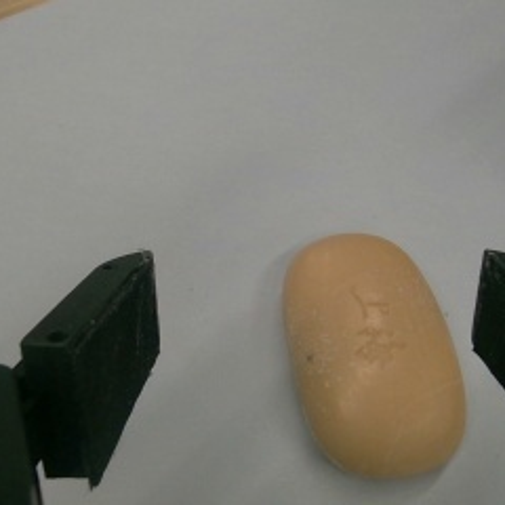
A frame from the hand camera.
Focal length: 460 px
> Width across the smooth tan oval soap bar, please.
5.5 cm
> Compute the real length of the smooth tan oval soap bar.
8.8 cm
